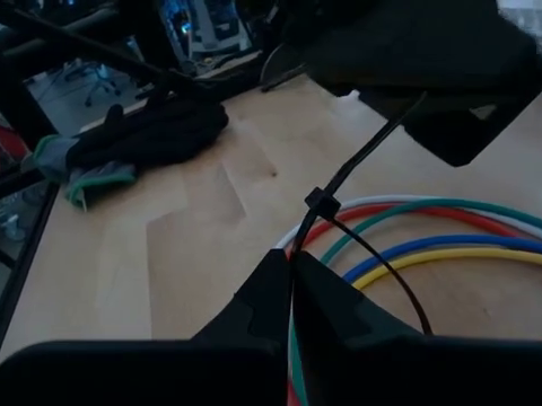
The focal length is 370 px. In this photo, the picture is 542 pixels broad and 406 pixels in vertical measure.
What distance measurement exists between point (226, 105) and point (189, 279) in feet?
1.076

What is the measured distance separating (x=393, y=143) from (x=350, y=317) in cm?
27.7

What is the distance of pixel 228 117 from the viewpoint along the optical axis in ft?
1.465

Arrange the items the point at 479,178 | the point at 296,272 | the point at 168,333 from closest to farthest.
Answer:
the point at 296,272 → the point at 168,333 → the point at 479,178

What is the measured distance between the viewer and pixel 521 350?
0.036 meters

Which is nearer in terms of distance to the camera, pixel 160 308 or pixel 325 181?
pixel 160 308

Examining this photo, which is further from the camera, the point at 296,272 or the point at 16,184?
the point at 16,184

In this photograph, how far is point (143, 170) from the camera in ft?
1.389

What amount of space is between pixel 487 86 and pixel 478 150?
0.399 feet

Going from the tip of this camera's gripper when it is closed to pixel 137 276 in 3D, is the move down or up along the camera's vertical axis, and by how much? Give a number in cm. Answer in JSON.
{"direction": "down", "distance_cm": 3.9}

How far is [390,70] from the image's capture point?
0.121 m

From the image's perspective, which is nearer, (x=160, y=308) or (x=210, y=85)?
(x=160, y=308)

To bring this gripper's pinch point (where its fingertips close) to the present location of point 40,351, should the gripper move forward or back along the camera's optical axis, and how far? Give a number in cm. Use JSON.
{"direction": "back", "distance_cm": 7.5}

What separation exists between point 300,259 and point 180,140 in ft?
1.124

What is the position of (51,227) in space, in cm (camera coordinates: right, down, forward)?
(-23.8, 2.6, 38.3)

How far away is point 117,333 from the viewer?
0.779 feet

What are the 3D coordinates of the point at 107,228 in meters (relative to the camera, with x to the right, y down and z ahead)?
(-0.158, 0.025, 0.347)

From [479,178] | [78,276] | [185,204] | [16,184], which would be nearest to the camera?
[479,178]

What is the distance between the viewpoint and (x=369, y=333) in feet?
0.202

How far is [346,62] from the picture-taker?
13.4 cm

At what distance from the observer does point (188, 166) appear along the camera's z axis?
40.1 cm

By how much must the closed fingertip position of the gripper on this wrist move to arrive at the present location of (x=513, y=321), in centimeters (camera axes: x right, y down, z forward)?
(11.0, 3.8, 6.9)

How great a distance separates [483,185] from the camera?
0.821 feet

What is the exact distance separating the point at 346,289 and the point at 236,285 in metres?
0.171

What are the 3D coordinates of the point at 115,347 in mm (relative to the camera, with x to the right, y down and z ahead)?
(-15, 14, 35)

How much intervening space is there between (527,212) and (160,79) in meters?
0.433

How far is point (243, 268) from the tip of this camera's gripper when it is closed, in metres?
0.147
